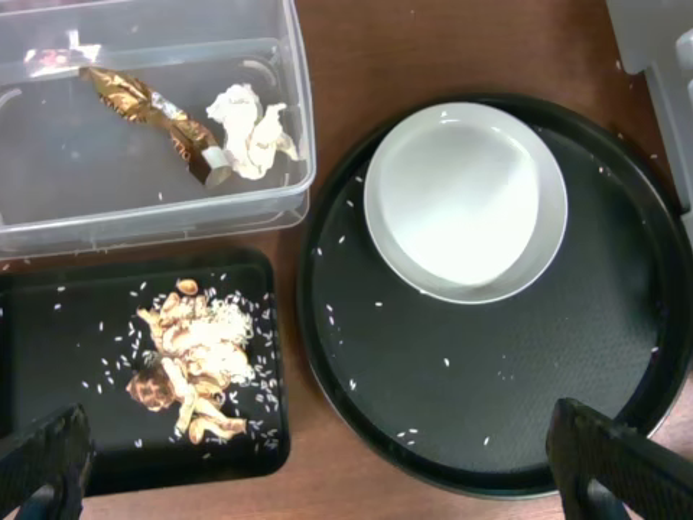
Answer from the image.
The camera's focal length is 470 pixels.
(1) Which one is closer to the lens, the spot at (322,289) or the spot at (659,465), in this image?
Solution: the spot at (659,465)
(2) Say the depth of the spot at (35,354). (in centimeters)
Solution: 40.4 cm
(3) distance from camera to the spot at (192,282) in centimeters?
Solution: 42.0 cm
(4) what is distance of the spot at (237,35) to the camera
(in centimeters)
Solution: 43.9 cm
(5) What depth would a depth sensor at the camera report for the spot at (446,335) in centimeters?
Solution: 43.3 cm
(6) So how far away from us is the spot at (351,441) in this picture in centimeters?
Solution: 41.6 cm
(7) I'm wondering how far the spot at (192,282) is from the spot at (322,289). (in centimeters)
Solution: 11.8 cm
